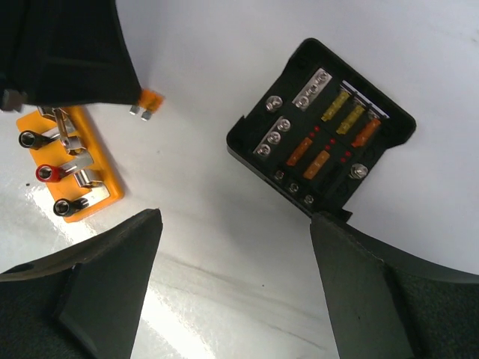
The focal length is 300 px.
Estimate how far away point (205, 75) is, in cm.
20.8
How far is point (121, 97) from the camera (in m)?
0.184
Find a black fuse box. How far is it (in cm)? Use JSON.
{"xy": [319, 129], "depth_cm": 18.2}
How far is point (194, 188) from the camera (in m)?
0.204
